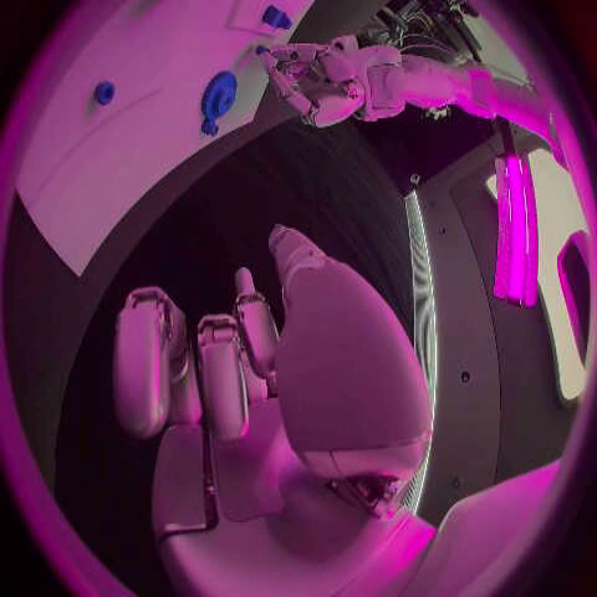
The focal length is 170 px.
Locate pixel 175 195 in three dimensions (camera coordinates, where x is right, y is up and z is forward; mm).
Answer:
(-214, 148, 235)

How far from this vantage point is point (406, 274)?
5.490ft

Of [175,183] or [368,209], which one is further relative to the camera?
[368,209]

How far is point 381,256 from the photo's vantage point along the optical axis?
1.333 m

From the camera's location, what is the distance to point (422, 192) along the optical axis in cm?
201.3

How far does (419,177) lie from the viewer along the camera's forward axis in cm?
197.6

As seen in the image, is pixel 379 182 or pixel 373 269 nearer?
pixel 373 269

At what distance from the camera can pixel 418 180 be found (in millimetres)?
2024

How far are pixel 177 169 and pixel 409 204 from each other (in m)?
3.085

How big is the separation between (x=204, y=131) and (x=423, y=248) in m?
2.468

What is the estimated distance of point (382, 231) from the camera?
56.99 inches

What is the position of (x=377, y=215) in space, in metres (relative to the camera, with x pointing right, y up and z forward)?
(0.817, 0.647, 1.448)

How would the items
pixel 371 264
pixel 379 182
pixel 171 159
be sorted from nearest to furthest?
pixel 171 159
pixel 371 264
pixel 379 182

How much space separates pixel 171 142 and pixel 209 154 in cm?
13.4

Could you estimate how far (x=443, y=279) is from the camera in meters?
1.419

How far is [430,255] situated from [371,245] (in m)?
1.152

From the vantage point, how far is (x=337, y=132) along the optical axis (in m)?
1.341

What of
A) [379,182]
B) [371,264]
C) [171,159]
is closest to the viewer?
[171,159]

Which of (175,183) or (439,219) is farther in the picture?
(439,219)

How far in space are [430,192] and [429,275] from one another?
1.212 meters

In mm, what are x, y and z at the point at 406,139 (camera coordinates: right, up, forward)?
(1642, 1863, 1700)

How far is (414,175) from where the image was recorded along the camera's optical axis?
2000 mm

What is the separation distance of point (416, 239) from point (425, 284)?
639 mm
